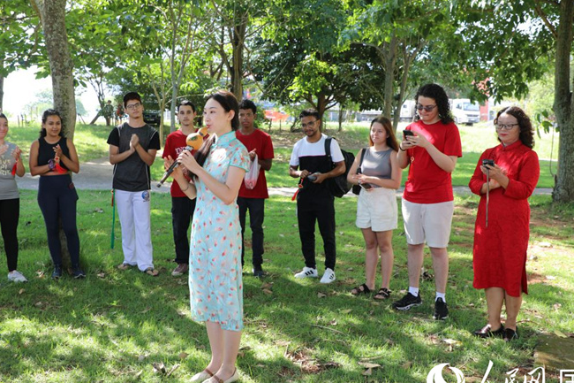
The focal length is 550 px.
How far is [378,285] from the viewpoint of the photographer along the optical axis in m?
6.20

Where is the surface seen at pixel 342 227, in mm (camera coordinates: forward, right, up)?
(9640, 964, -631)

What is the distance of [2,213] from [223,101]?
11.8 feet

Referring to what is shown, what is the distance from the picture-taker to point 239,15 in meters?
16.1

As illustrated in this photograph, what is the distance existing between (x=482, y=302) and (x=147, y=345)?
3366 mm

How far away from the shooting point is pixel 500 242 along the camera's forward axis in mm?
4509

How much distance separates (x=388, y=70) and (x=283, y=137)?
14.3 metres

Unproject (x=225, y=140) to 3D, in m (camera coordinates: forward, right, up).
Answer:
(3.67, -0.41, 0.34)

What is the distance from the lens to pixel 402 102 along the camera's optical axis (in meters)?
19.7

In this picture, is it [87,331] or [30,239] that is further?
[30,239]

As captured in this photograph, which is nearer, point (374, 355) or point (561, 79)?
point (374, 355)

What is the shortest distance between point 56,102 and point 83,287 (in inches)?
85.9

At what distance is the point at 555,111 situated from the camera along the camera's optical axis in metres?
10.9

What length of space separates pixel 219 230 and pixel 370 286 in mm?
2717

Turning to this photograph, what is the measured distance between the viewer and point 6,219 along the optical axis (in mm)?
5899

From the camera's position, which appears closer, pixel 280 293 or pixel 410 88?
pixel 280 293

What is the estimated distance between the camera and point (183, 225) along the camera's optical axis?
6.52 meters

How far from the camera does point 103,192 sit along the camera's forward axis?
1327 cm

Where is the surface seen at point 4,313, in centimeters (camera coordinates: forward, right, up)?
(511, -265, -114)

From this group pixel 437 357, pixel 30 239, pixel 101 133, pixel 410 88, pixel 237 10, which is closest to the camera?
pixel 437 357

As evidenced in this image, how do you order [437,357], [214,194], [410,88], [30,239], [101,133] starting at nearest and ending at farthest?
[214,194]
[437,357]
[30,239]
[410,88]
[101,133]

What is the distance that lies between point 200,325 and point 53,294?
1.83 meters

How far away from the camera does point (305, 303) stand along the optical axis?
5529mm
